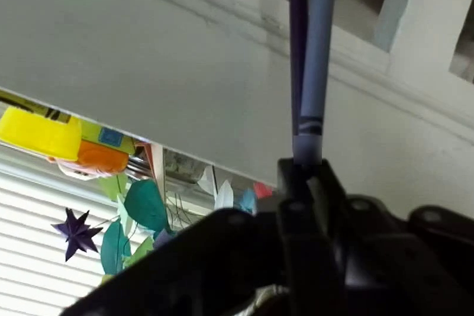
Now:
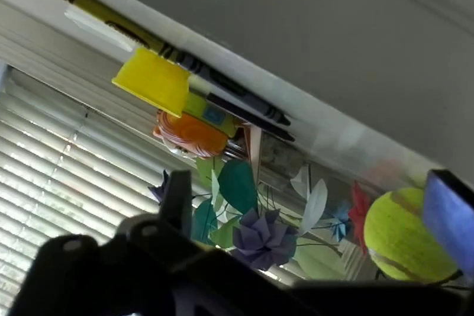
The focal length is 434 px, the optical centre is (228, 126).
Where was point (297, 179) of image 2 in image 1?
[202, 178]
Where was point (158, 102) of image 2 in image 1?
[50, 152]
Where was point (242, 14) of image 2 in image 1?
[132, 94]
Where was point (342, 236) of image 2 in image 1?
hidden
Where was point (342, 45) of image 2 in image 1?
[234, 112]
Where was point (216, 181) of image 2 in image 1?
[123, 206]
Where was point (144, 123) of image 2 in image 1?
hidden
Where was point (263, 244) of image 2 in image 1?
hidden
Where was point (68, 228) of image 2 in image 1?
out of view
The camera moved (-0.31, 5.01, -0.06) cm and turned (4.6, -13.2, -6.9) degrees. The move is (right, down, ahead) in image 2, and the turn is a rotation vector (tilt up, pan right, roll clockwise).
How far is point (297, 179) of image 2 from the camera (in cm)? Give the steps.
Match in image 1: (202, 178)
Lens distortion: small
Corrected for the turn = (202, 178) rotated by (-4.6, 13.2, 6.9) degrees = (294, 217)
Disparity in y = 217 - 179 = 38 px
Pixels from centre = 217 - 126 = 91 px
Depth = (focal length * move down - pixels from centre * move ahead) / disparity = (434 * 5.01 - 91 * (-0.06)) / 38 = (2174.34 - (-5.46)) / 38 = 2179.8 / 38 = 57.4 cm
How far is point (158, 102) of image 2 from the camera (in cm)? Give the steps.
Match in image 1: (50, 152)
Lens distortion: small
Corrected for the turn = (50, 152) rotated by (-4.6, 13.2, 6.9) degrees = (154, 170)
Disparity in y = 170 - 102 = 68 px
Pixels from centre = 170 - 126 = 44 px
Depth = (focal length * move down - pixels from centre * move ahead) / disparity = (434 * 5.01 - 44 * (-0.06)) / 68 = (2174.34 - (-2.64)) / 68 = 2176.98 / 68 = 32.0 cm
